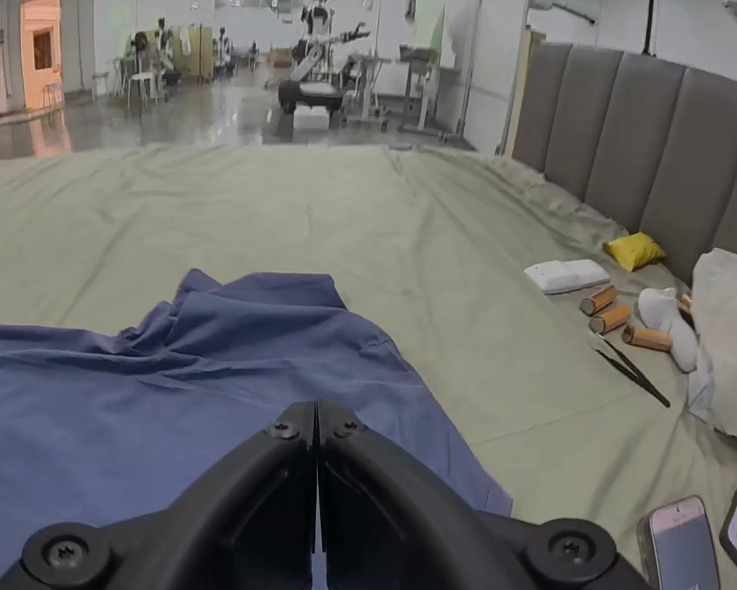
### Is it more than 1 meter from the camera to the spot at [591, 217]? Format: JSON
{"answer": false}

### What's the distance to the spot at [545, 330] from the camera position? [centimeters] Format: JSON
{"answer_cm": 35.8}

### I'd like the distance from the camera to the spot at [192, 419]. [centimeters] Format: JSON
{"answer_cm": 22.2}

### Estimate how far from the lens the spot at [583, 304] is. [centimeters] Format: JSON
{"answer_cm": 39.6}

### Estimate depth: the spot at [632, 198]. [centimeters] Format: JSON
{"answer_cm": 55.5}

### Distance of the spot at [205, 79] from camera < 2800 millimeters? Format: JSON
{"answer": false}

